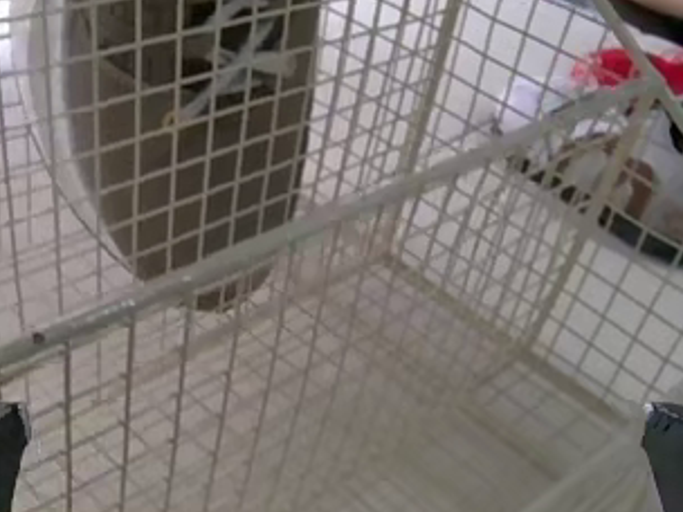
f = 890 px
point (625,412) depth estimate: 376 millimeters
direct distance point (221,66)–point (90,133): 43 millimeters
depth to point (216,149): 280 millimeters
